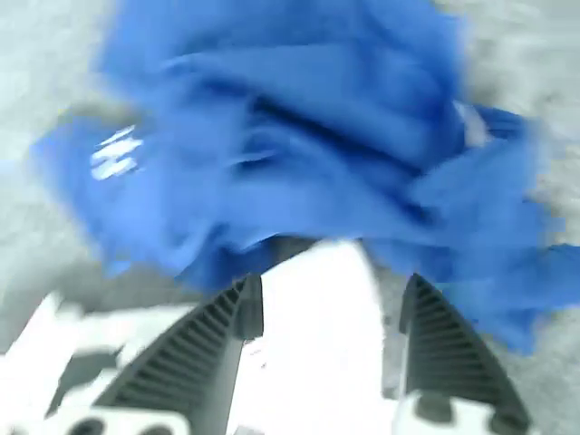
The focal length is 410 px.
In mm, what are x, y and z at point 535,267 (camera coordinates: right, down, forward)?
(131, 26, 218)

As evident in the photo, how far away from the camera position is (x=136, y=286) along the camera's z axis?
0.855 feet

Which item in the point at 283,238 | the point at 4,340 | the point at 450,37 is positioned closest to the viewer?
the point at 450,37

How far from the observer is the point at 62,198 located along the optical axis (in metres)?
0.260

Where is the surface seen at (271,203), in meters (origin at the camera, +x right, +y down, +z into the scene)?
(-0.009, -0.008, 0.213)

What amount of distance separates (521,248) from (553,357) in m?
0.066

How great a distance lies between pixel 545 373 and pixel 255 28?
25.0cm

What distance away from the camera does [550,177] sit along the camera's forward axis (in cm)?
21.2

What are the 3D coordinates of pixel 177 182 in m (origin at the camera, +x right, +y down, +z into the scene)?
(-0.064, -0.021, 0.235)

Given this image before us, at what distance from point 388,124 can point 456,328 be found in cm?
13.4

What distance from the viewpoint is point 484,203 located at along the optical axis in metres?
0.209

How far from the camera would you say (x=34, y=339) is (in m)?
0.258

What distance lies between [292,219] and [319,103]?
62 millimetres

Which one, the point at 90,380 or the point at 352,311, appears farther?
the point at 90,380

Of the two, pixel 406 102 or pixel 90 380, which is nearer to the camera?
pixel 406 102

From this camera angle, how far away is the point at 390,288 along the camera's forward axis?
0.773ft

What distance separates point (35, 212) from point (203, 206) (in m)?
0.119

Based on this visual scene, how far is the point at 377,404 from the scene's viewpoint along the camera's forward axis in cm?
23.7

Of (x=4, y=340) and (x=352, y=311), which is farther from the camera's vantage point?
(x=4, y=340)

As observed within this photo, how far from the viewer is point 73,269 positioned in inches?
10.47

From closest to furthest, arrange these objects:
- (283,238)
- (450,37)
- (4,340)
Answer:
(450,37) < (283,238) < (4,340)

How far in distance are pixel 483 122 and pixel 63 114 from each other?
241mm

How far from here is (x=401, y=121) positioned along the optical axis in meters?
0.212
